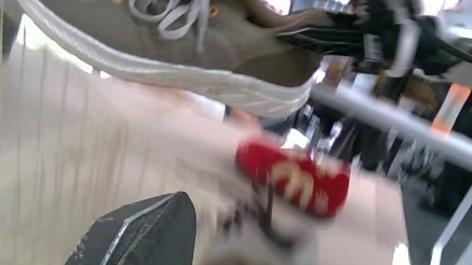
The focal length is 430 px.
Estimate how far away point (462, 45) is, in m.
0.358
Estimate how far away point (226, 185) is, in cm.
54.2
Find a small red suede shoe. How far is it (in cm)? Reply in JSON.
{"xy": [315, 185], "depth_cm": 51.7}
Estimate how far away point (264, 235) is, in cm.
35.2
